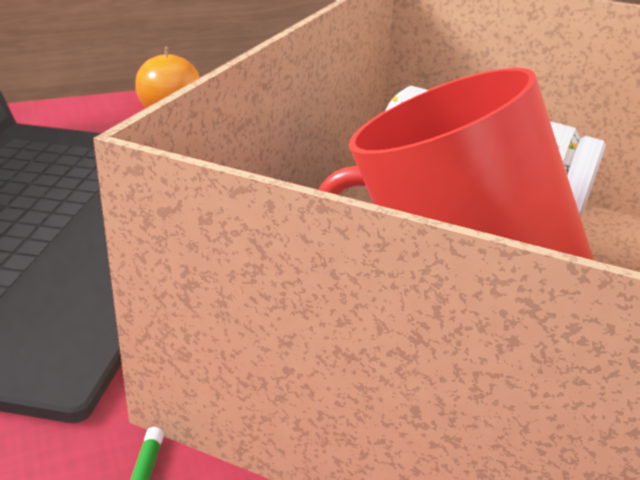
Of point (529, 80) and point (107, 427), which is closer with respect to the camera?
point (529, 80)

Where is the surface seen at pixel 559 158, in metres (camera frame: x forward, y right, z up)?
(0.349, 0.110, 0.038)

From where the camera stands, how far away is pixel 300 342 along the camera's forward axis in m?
0.331

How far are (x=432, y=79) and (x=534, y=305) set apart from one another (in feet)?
1.339

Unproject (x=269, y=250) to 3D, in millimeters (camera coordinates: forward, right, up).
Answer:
(314, -21, -4)

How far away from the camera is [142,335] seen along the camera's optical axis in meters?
0.375

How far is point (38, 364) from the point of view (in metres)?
0.434

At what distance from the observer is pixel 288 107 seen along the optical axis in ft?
1.611

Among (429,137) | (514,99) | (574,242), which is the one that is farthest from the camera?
(429,137)

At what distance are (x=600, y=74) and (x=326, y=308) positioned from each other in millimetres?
381

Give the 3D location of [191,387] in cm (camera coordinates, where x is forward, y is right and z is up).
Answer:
(37.8, -6.4, -7.4)

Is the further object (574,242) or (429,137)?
(429,137)

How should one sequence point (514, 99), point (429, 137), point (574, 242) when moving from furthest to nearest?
point (429, 137) → point (574, 242) → point (514, 99)

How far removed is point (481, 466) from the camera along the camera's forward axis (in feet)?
1.055

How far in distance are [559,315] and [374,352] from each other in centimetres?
8.0

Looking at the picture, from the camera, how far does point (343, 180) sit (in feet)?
1.248

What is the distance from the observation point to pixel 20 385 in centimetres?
41.9

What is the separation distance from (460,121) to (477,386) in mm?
158

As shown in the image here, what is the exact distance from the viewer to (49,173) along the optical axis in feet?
2.061

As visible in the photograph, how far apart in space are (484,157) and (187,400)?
0.191 m

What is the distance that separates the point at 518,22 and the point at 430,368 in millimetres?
381

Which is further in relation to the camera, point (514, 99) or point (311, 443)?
point (311, 443)

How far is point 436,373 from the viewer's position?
30.8 cm
